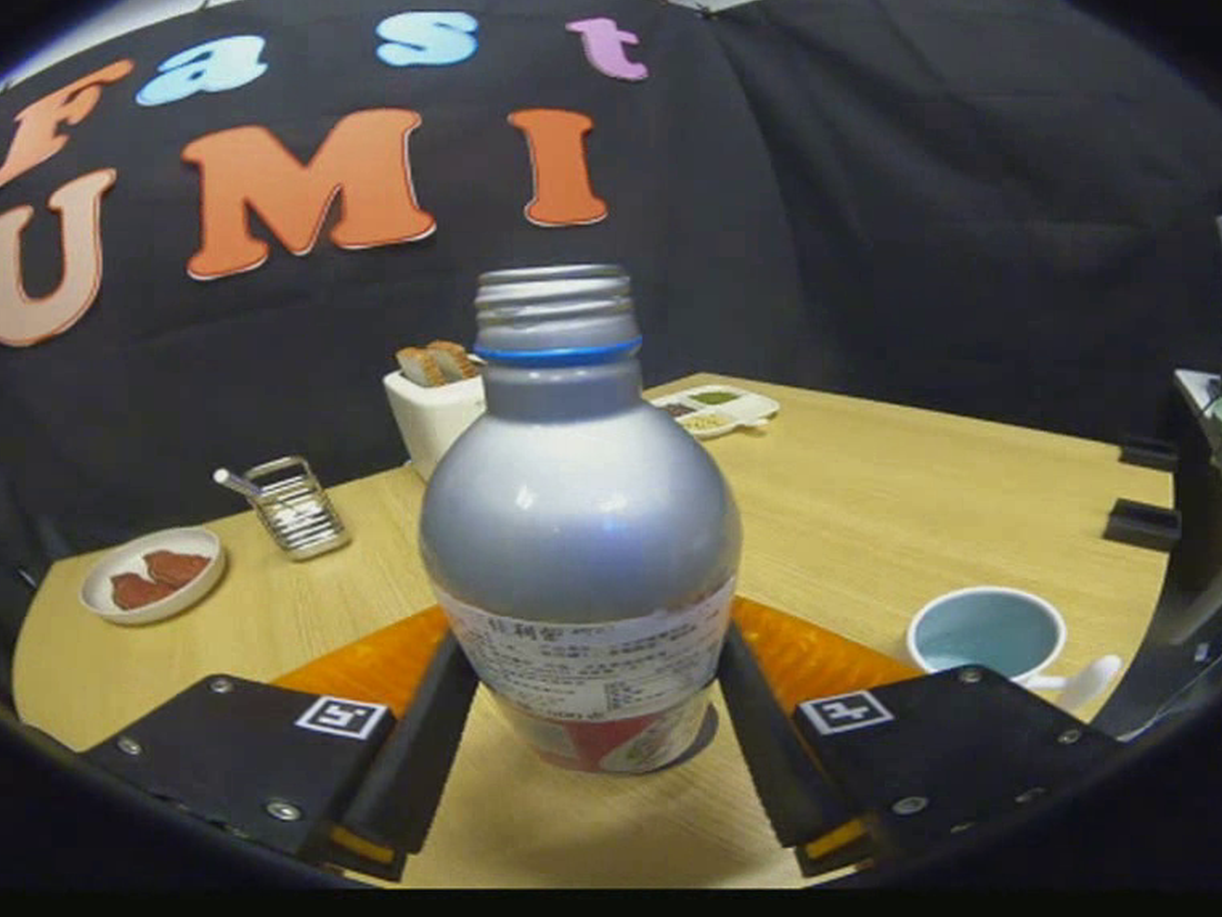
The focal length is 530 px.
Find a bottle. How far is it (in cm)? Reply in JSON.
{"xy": [583, 532], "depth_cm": 8.1}
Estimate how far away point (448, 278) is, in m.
0.692
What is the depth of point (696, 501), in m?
0.089
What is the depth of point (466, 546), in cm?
8.6
